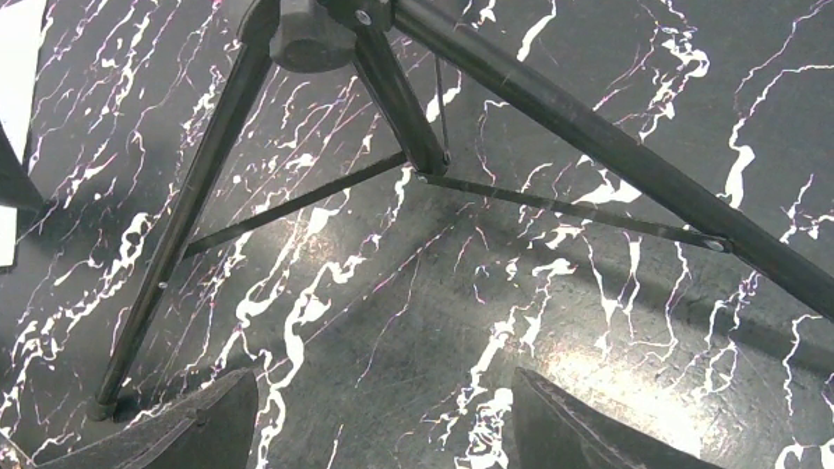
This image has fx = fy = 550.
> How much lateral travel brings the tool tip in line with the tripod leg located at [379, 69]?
left 2 mm
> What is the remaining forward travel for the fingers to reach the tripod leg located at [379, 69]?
138 mm
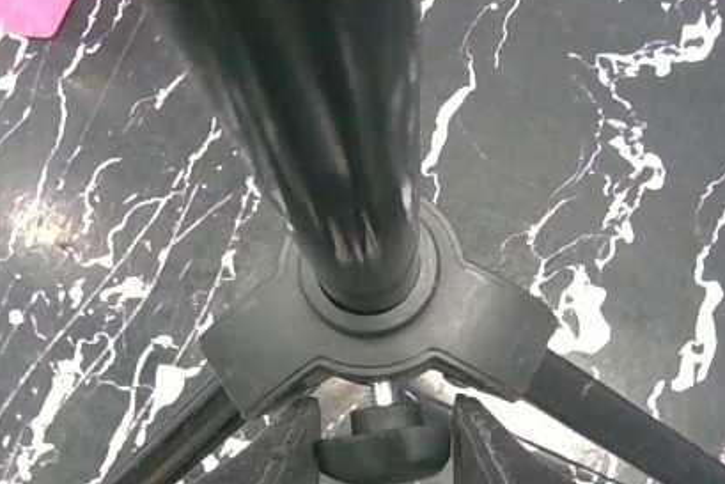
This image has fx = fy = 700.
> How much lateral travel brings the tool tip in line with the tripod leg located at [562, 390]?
right 43 mm
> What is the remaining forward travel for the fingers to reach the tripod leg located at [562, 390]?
16 mm
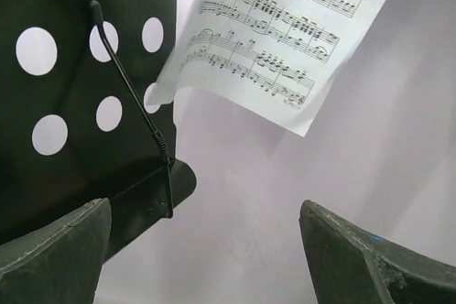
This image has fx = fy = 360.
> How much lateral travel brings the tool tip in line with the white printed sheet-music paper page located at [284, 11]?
right 64 mm
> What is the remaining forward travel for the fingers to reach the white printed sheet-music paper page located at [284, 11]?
209 mm
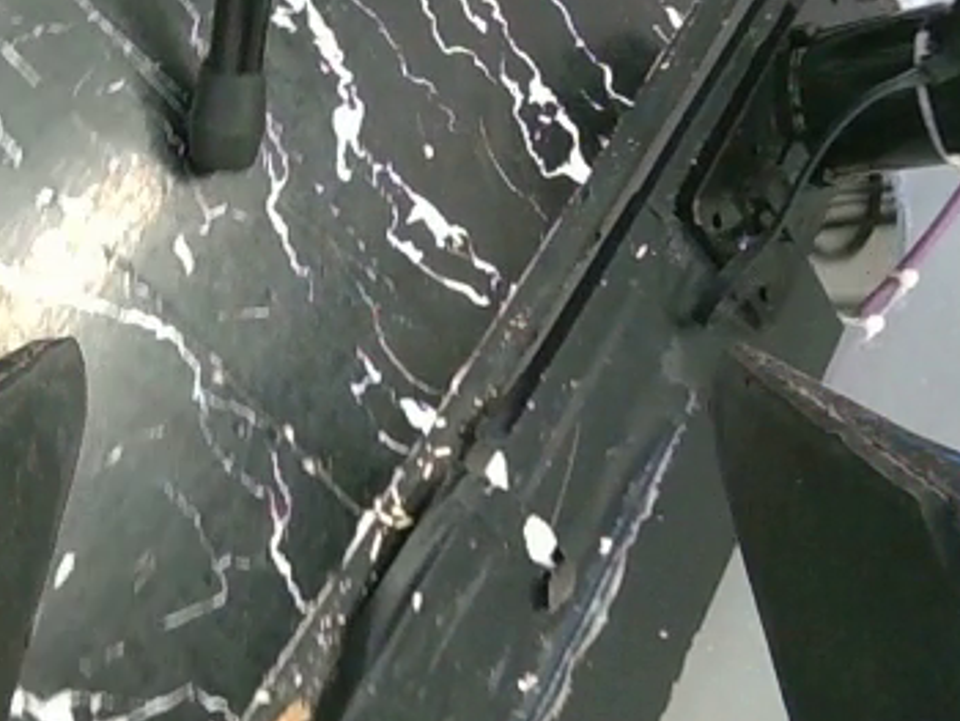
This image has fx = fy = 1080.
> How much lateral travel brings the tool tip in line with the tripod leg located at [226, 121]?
left 42 mm
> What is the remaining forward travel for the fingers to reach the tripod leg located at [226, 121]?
103 mm
